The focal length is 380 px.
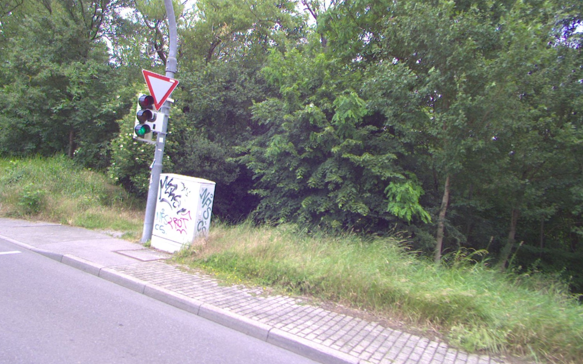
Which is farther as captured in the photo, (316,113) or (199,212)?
(316,113)

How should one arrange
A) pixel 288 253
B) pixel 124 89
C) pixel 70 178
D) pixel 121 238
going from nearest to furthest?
pixel 288 253 → pixel 121 238 → pixel 70 178 → pixel 124 89

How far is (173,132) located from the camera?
12047 mm

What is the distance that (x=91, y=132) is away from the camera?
44.9 ft

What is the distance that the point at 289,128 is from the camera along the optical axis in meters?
10.2

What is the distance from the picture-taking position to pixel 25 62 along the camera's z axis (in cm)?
1348

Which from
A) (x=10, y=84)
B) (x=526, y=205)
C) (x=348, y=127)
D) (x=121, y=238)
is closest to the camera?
(x=121, y=238)

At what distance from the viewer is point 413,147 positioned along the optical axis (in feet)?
35.4

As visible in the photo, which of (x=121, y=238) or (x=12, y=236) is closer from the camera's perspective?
(x=12, y=236)

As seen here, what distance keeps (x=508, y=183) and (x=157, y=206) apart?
298 inches

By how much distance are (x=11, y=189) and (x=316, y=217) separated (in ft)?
26.7

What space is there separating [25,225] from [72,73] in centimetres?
658

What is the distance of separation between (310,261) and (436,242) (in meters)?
3.88

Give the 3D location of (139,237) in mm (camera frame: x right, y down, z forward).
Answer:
(-3437, 1212, 8324)

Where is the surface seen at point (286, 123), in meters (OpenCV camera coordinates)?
(-0.18, -1.68, 11.46)

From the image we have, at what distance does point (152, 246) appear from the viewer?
757cm

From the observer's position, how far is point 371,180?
9.38m

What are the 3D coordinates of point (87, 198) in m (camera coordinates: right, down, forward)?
(-5.96, 0.46, 10.73)

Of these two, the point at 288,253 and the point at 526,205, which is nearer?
the point at 288,253

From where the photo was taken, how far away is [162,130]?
799 cm

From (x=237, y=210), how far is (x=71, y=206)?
637 centimetres

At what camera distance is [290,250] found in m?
6.79

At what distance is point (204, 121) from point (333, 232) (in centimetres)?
644
